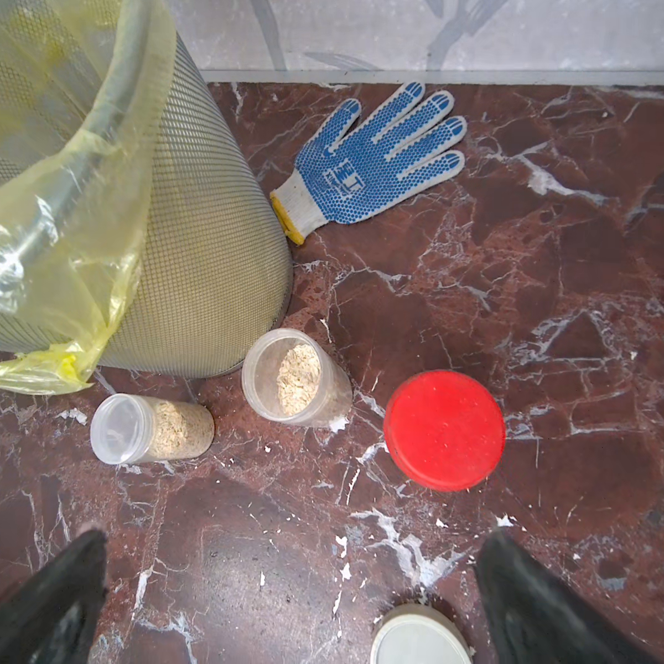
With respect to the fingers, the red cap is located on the right.
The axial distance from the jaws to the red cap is 12 cm.
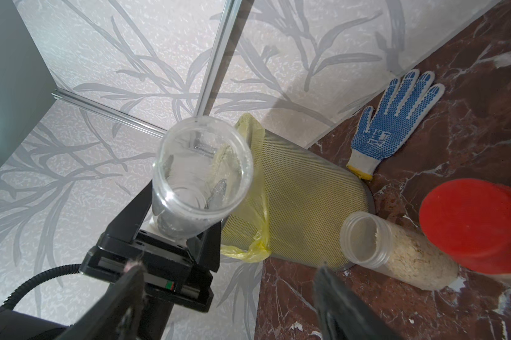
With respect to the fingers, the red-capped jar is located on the right.
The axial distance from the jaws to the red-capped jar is 7 cm.
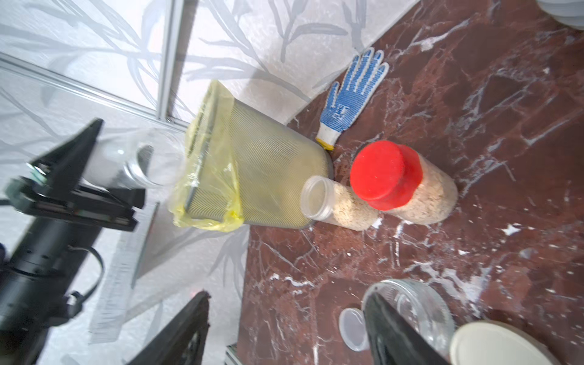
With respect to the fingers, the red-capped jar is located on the right.
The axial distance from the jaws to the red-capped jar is 12 cm.
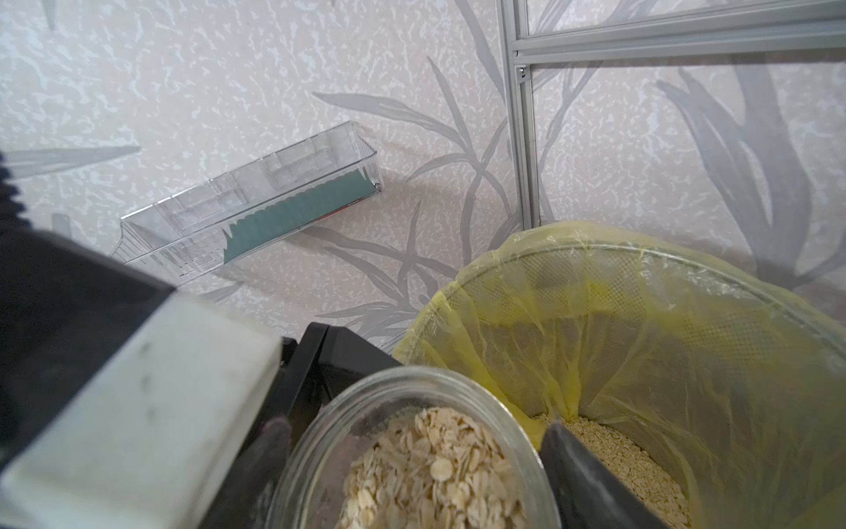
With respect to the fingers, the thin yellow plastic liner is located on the right.
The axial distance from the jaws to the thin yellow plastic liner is 18 cm.
